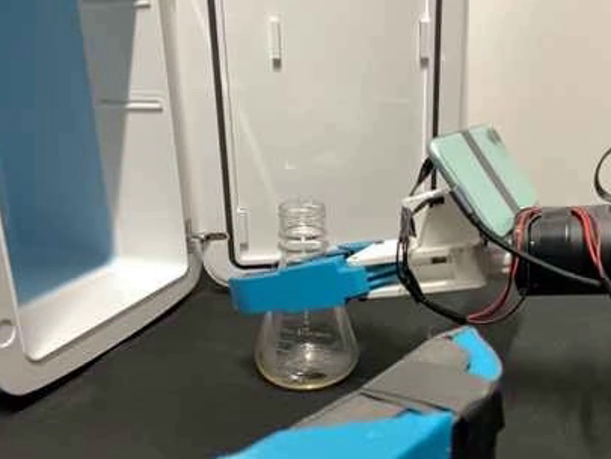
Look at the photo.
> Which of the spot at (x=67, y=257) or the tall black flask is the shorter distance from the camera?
not in view
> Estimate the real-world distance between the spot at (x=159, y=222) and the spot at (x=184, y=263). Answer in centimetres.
4.6 centimeters
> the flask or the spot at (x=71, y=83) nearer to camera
the flask
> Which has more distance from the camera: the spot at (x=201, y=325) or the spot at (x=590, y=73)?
the spot at (x=590, y=73)
